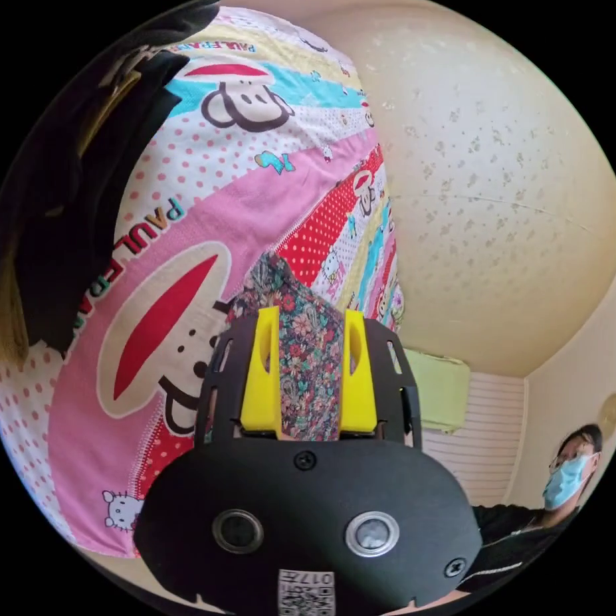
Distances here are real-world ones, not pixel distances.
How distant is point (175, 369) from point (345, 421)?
15.6 cm

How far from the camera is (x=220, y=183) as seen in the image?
0.499 ft

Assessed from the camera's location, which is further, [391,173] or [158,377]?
[391,173]

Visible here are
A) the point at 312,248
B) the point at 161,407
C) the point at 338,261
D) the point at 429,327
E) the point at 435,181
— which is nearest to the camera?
the point at 161,407

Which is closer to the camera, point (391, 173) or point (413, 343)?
point (391, 173)

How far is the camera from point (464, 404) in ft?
4.901

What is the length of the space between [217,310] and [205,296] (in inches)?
0.77

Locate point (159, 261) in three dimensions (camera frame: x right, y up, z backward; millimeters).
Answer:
(-119, 38, -121)

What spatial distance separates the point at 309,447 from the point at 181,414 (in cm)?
16.9

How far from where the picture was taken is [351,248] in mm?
452

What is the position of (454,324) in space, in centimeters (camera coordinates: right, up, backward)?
(131.2, -13.7, -137.2)

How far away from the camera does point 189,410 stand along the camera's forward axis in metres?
0.150

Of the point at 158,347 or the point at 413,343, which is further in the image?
the point at 413,343

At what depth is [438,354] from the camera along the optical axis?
185.8 cm

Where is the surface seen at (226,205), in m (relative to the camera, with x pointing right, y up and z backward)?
(-0.082, 0.103, -0.163)

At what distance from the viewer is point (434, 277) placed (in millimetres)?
1115

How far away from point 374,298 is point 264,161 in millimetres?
700

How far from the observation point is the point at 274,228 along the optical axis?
223 mm

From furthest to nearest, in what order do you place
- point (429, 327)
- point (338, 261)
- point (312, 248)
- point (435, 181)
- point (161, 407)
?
point (429, 327) > point (435, 181) > point (338, 261) > point (312, 248) > point (161, 407)

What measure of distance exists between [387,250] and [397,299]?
0.448m

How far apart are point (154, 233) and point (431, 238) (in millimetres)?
1216

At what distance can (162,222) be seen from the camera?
0.382ft

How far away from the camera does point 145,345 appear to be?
117mm
